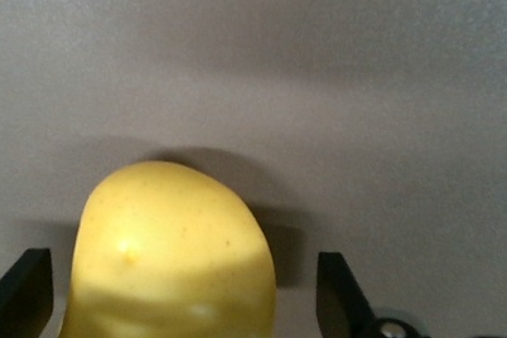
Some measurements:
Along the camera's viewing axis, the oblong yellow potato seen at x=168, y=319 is 11.6 cm out.
